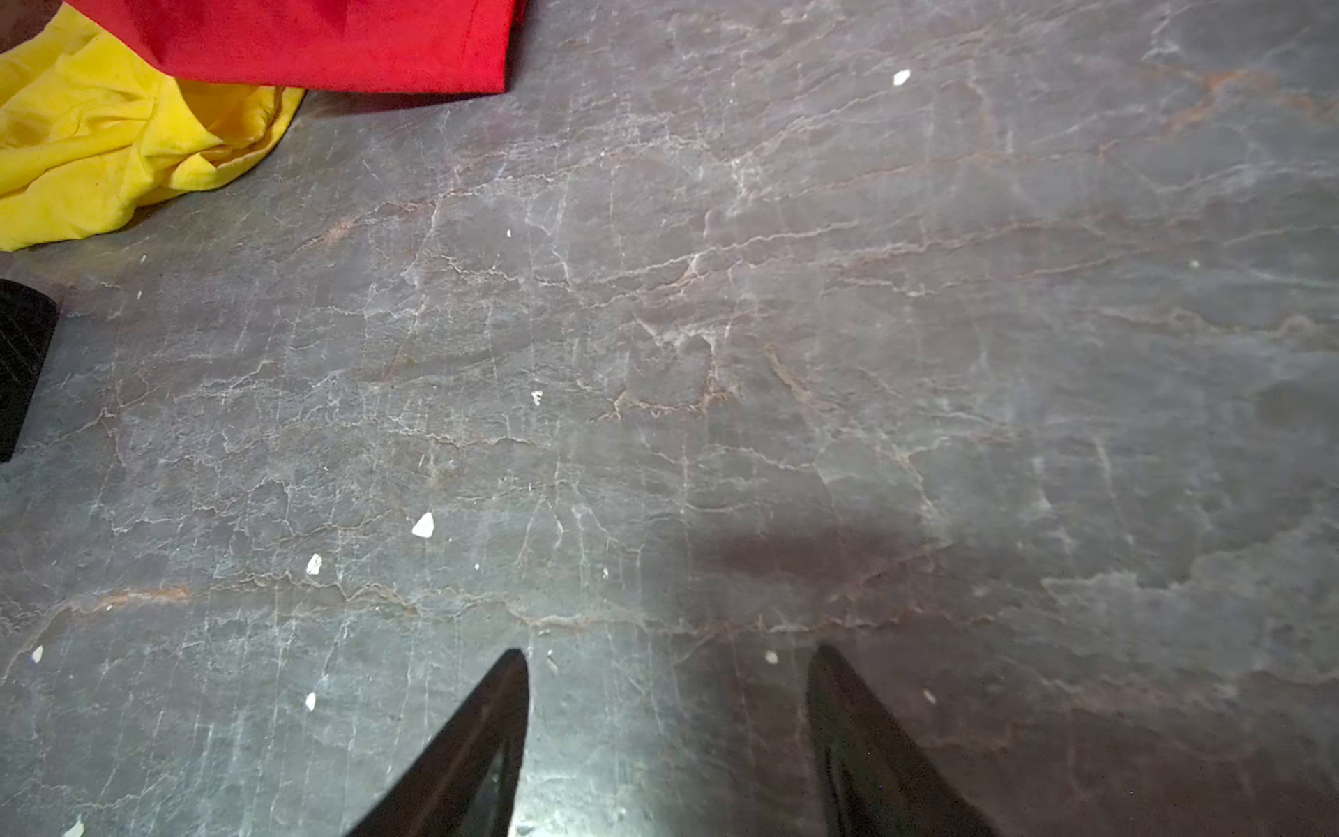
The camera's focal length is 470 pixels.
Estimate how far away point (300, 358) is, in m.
0.221
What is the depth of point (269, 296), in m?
0.242
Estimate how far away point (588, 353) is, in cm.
17.8
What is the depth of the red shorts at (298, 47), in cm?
23.4
